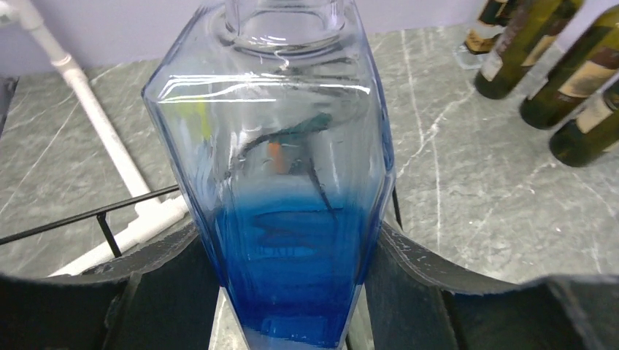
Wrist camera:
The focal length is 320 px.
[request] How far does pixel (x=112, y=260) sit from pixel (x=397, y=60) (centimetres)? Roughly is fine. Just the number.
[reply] 67
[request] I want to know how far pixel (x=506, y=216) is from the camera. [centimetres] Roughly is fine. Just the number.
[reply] 48
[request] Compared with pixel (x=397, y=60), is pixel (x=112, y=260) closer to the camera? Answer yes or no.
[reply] yes
